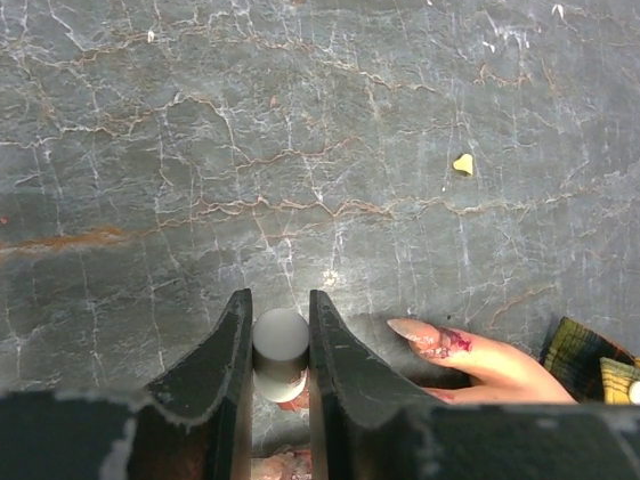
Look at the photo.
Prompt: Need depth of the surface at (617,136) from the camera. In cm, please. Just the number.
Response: 33.0

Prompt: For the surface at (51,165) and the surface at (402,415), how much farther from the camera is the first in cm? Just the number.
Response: 9.7

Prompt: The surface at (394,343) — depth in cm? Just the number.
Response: 21.3

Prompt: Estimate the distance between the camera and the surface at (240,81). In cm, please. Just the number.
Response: 17.1

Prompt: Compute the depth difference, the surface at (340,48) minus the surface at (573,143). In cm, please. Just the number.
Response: -10.1

